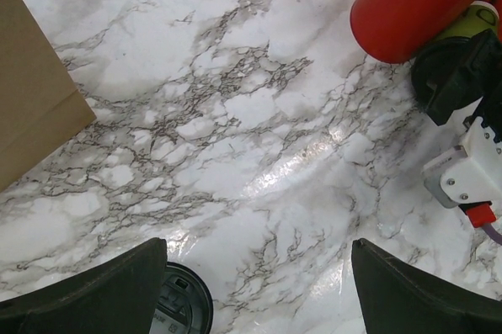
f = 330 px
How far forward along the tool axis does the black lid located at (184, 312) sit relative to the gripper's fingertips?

Measured along the approach axis, the fingertips are short of the black lid located at (184, 312) by 3.6 cm.

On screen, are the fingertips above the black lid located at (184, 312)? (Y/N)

Y.

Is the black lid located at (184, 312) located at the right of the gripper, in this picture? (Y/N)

N.

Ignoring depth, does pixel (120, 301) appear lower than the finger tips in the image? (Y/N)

Y.

